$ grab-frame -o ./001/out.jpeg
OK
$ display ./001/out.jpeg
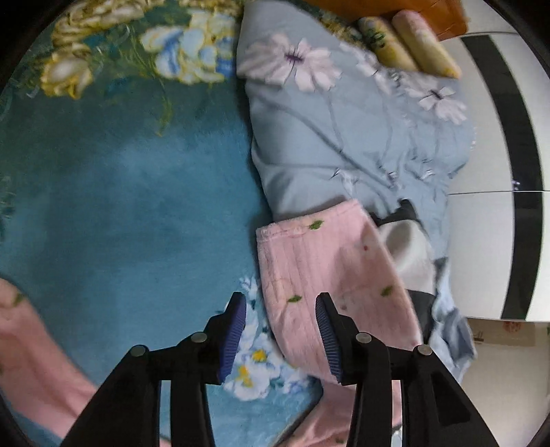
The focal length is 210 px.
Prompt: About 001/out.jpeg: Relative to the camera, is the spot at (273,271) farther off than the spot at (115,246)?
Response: yes

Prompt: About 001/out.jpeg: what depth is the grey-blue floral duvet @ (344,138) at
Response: 243 millimetres

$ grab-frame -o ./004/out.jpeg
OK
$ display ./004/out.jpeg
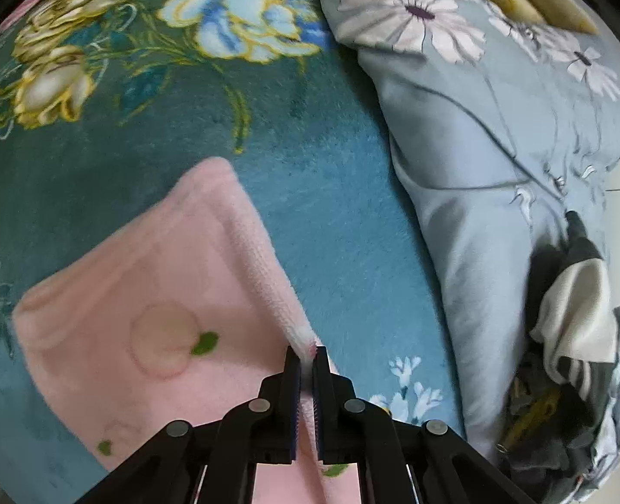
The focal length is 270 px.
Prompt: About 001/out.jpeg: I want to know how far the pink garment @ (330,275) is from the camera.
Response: 222 millimetres

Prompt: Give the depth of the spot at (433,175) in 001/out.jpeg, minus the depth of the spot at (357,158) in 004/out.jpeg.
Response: 321 millimetres

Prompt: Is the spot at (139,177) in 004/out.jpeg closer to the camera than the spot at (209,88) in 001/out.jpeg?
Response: yes

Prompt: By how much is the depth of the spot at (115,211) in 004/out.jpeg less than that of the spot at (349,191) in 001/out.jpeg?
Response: 135 millimetres

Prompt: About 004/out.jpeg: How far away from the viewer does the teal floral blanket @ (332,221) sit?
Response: 187 millimetres

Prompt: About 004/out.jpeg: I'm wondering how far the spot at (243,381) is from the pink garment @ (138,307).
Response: 71 millimetres

